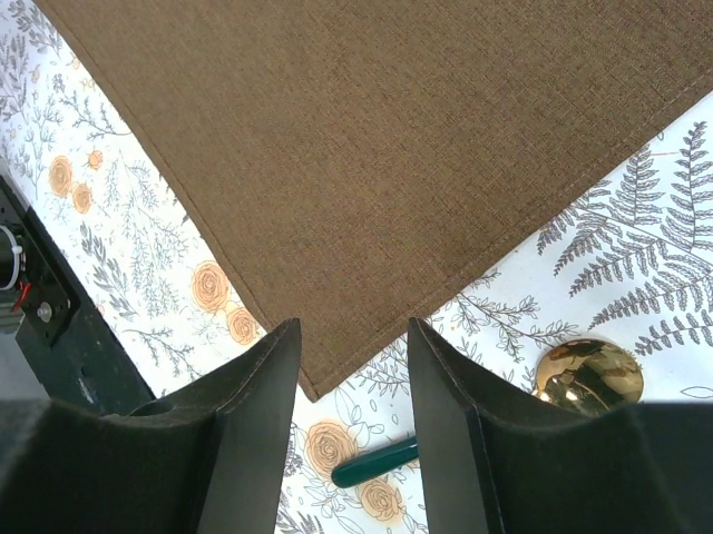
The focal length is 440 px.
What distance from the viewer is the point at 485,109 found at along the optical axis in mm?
229

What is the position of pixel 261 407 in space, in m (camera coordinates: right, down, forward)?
(-0.020, 0.028, 0.090)

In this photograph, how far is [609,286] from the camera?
8.14 inches

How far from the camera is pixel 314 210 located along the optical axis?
0.920ft

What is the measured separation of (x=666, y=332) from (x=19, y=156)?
564mm

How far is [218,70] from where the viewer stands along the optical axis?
0.313 metres

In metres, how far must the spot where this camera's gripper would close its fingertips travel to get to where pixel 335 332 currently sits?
0.130

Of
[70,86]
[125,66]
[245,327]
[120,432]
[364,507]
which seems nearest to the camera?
[120,432]

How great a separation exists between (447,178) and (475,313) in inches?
2.96

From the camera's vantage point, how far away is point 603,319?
209 mm

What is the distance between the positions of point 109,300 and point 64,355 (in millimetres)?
96

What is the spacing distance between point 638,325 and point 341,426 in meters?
0.177

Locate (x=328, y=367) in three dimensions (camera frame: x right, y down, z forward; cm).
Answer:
(-1.8, 6.1, 28.1)

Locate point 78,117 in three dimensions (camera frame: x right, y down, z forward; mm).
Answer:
(-253, -141, 393)

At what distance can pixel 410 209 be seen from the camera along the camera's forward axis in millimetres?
251

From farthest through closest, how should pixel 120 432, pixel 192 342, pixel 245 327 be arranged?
1. pixel 192 342
2. pixel 245 327
3. pixel 120 432

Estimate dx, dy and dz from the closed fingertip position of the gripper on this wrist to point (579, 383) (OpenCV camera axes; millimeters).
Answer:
(98, 29, 39)

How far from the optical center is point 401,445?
9.94 inches

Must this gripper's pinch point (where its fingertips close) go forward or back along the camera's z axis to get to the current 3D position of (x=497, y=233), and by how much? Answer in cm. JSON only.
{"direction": "forward", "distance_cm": 7.9}

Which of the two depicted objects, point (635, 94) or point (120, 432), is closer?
point (120, 432)

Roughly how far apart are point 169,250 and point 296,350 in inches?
9.57

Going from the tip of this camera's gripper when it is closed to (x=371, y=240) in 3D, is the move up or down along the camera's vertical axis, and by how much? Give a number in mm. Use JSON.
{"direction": "up", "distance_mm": 38}

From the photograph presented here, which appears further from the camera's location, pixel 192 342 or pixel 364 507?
pixel 192 342

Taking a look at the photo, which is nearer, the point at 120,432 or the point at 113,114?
the point at 120,432

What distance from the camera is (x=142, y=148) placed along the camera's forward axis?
1.165ft

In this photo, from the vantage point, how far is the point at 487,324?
23.4 cm

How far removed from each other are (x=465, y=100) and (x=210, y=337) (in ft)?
0.787
